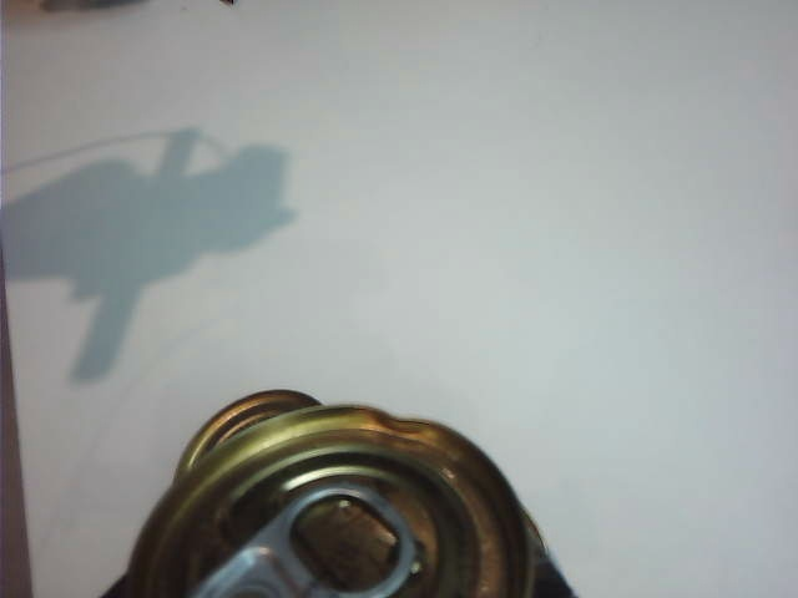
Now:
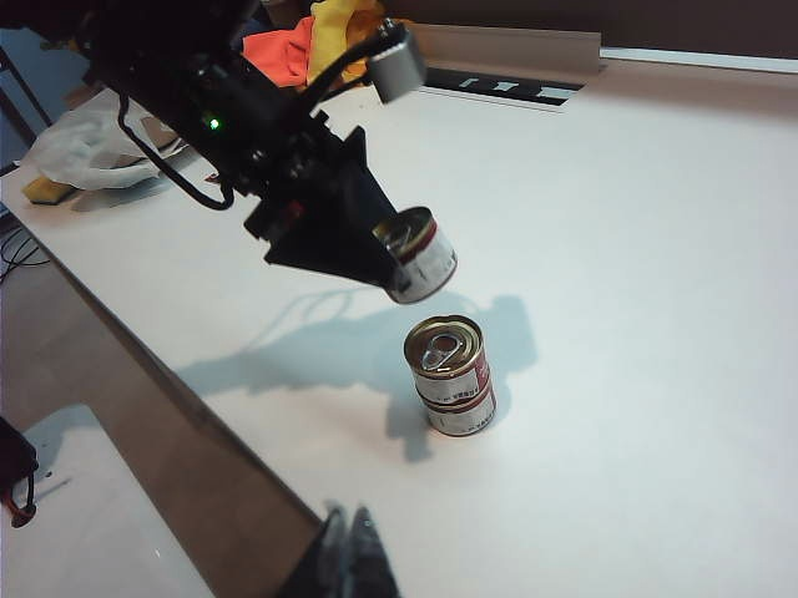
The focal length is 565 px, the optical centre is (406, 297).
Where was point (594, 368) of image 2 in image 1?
out of view
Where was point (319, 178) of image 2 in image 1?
moved
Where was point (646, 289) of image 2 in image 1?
out of view
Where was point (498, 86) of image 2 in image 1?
out of view
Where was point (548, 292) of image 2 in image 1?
[730, 354]
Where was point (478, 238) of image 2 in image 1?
[598, 184]
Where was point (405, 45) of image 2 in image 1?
moved
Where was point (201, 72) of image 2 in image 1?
moved
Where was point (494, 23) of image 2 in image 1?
out of view
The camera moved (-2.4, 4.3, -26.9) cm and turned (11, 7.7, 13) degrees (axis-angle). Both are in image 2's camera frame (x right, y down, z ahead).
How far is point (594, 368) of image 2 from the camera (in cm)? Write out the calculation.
In image 1: out of view, so can't triangulate
Depth by eye ≈ 42.1 cm
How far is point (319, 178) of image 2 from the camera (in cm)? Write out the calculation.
In image 1: it moved, so can't triangulate
Depth by eye ≈ 27.9 cm
